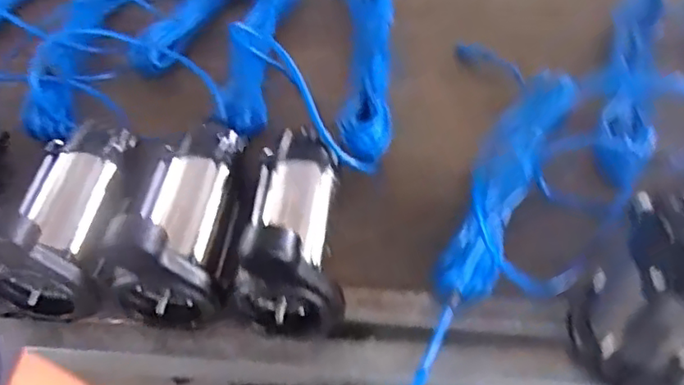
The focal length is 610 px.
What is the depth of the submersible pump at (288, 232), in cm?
67.3
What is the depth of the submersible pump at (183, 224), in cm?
68.3
